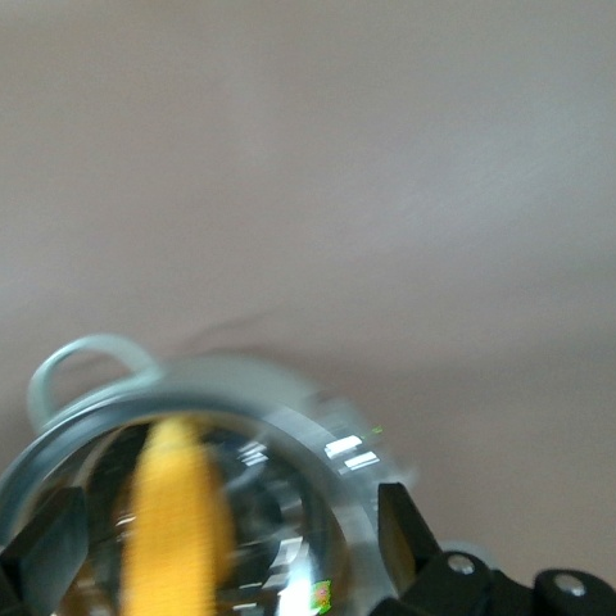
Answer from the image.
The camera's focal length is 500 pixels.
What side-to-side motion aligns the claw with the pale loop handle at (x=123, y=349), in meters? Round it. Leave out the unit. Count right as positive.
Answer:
-0.10
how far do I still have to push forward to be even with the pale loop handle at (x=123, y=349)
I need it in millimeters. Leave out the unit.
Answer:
234
